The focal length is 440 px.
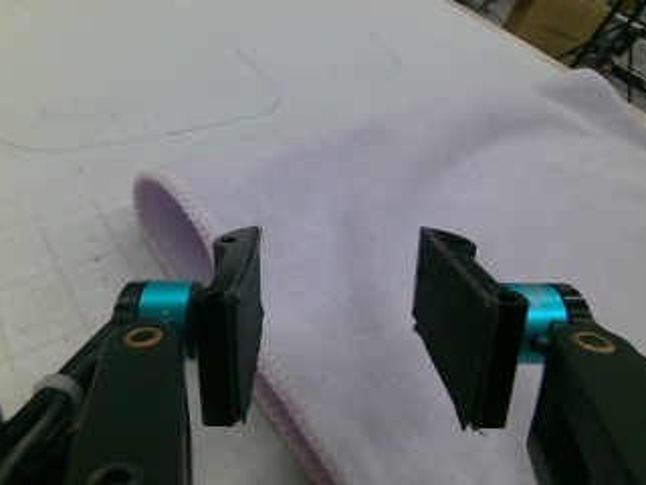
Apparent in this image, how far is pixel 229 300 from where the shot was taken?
0.231 ft

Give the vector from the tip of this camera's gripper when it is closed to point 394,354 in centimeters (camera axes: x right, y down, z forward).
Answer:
(1.9, 2.7, 2.1)

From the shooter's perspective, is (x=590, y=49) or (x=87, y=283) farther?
(x=590, y=49)

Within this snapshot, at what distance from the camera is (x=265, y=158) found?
17.2cm

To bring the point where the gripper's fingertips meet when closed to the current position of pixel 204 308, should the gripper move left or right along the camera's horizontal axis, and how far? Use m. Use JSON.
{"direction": "left", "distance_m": 0.022}

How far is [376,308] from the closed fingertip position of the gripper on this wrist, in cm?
4.3

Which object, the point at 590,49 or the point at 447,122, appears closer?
the point at 447,122

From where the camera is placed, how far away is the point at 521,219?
0.729 ft

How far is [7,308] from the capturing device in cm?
12.0

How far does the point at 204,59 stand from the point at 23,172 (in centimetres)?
13.3

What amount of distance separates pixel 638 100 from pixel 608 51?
0.362 meters

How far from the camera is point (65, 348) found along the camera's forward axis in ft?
0.387

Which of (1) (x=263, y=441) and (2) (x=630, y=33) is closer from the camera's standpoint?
(1) (x=263, y=441)

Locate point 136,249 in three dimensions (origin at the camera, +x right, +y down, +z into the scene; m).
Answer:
(-0.065, 0.002, 0.148)

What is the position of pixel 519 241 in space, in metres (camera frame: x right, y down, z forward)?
(0.092, 0.000, 0.211)

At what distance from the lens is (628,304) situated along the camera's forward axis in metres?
0.207

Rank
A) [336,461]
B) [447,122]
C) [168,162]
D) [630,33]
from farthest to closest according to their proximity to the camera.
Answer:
1. [630,33]
2. [447,122]
3. [168,162]
4. [336,461]

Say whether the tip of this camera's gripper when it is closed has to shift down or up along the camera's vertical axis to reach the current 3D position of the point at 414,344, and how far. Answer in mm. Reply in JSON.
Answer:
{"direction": "down", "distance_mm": 25}

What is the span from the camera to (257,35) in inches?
11.62

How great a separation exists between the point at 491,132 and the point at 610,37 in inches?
113.12

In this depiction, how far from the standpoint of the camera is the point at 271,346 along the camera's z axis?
113mm

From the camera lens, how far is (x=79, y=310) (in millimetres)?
127

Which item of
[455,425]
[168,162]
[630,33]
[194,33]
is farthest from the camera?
[630,33]

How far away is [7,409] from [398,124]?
0.639 ft

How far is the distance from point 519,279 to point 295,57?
196 millimetres

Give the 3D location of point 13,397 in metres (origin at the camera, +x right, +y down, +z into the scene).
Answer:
(-0.079, 0.039, 0.106)

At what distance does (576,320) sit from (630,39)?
3.353 meters
